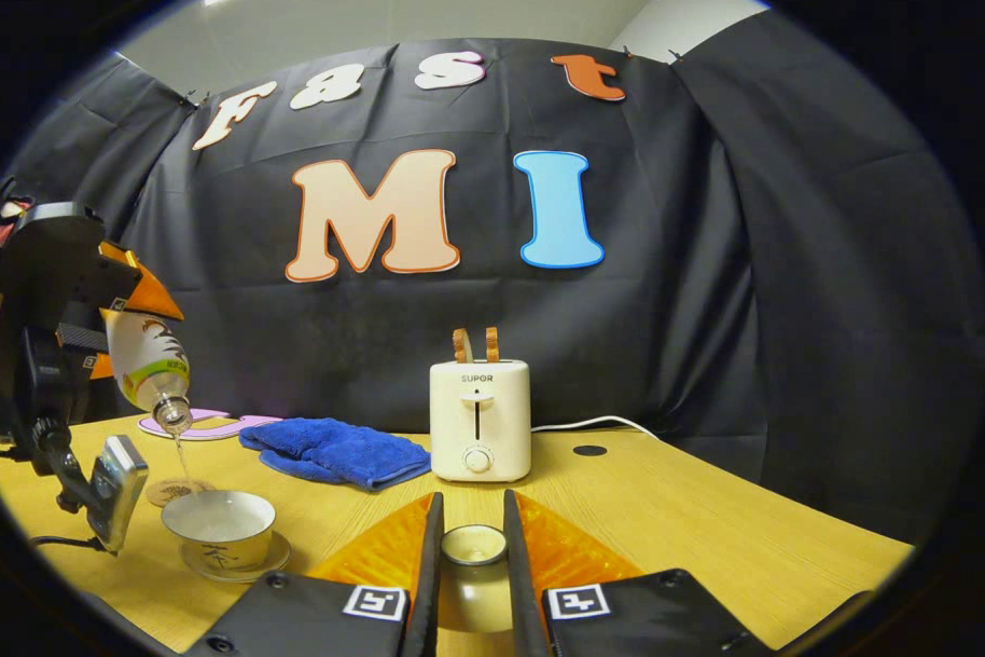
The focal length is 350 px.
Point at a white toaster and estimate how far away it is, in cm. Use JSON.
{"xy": [479, 389], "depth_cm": 42.3}
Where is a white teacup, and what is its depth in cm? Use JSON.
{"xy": [220, 522], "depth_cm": 17.5}
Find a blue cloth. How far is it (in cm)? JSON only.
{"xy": [320, 449], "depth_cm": 47.5}
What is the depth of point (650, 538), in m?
0.245
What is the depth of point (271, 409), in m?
0.732
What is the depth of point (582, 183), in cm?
67.1
